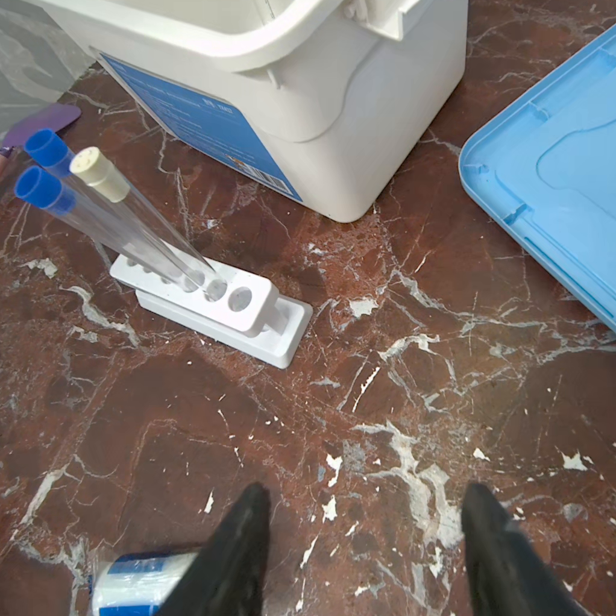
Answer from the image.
<question>How far forward along the gripper's pointing direction does the white bin at x=276, y=23 sit relative to the gripper's fingertips?</question>
<answer>approximately 141 millimetres</answer>
<question>What two moves in the plane normal to the approach direction would put the TCP in line with the blue lid at x=47, y=149?</question>
<answer>left: 150 millimetres; up: 47 millimetres</answer>
<question>Robot, how far forward along the gripper's pointing direction is the blue lid at x=47, y=149 from your fingertips?</question>
<answer>approximately 142 millimetres</answer>
<question>Gripper pointing at the white bin at x=276, y=23 with under 50 millimetres of offset from its axis? Yes or no?</question>
<answer>no</answer>
